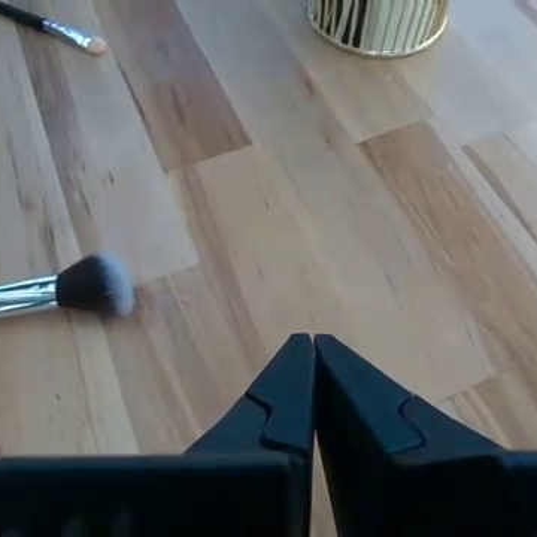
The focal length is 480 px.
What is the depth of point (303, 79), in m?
0.24
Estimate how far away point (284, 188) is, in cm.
21.2
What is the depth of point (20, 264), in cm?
19.3
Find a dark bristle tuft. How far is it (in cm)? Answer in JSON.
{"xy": [93, 284], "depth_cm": 17.7}
